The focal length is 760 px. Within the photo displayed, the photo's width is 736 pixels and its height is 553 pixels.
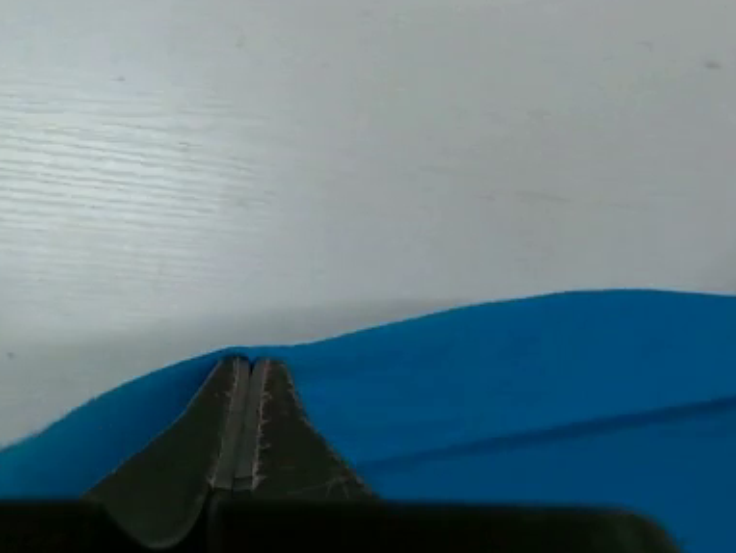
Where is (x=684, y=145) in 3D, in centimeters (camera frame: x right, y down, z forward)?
(19.1, -7.9, 48.4)

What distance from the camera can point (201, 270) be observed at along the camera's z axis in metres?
0.327

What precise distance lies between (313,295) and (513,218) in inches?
4.94

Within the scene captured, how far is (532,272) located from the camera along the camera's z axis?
416 millimetres

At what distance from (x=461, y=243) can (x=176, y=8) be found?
18.0 centimetres

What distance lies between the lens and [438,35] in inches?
15.91

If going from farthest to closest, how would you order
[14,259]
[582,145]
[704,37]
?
[704,37] > [582,145] > [14,259]

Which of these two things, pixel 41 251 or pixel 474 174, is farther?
pixel 474 174

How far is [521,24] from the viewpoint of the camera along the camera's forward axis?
0.432 metres

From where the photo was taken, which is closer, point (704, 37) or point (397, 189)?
point (397, 189)

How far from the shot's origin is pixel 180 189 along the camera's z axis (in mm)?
327

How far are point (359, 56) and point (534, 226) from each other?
131 mm

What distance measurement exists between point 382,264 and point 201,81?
0.121 meters

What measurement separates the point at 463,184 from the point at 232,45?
0.137 metres

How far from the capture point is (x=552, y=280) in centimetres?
42.1

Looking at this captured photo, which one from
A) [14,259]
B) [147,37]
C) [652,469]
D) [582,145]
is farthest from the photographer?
[582,145]

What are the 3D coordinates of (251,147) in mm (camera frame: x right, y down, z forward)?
(-54, -59, 346)

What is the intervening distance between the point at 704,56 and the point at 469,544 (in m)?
0.532

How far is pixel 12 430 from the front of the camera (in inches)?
11.13

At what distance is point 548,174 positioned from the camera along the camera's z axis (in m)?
0.429

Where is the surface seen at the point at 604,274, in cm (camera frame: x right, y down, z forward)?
(13.0, -0.1, 44.0)

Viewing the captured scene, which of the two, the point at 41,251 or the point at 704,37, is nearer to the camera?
the point at 41,251

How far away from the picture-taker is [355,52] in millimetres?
379
